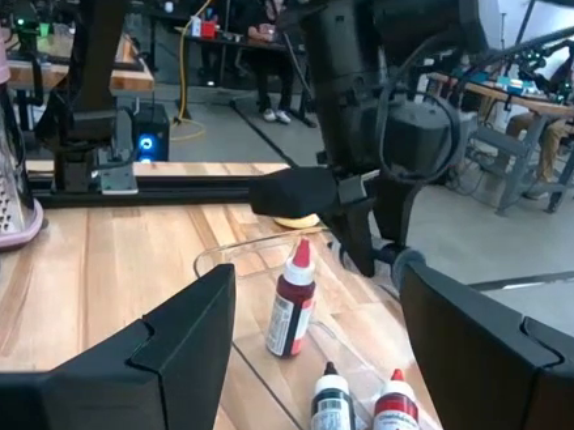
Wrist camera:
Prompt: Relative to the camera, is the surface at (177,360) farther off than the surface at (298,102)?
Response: no

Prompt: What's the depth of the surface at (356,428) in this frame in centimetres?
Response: 35.3cm

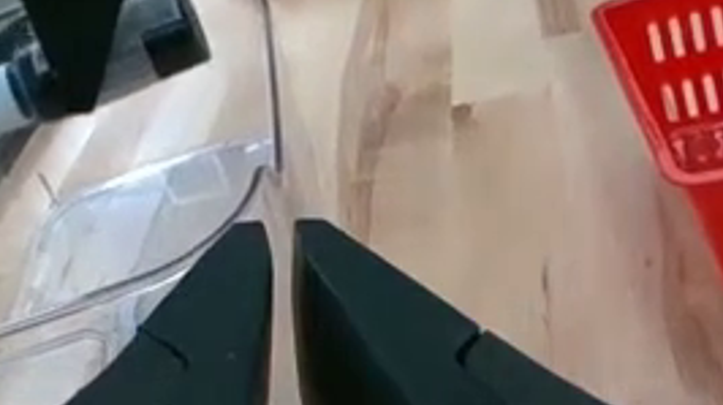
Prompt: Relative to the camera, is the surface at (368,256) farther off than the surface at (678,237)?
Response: no

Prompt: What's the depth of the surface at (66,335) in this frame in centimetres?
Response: 35.9cm

